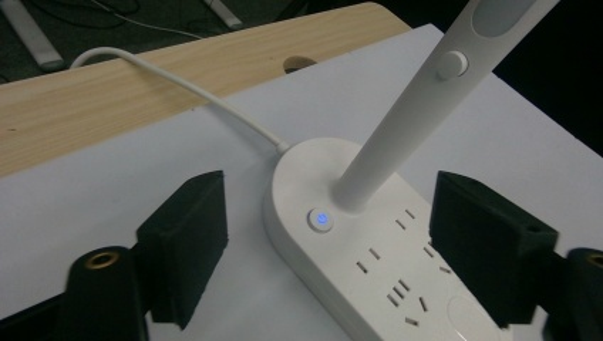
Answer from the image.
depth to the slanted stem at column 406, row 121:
135 mm
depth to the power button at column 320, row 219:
184 mm
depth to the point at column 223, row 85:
299 mm
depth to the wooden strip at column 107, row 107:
247 mm
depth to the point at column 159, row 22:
1358 mm
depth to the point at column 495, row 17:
96 mm
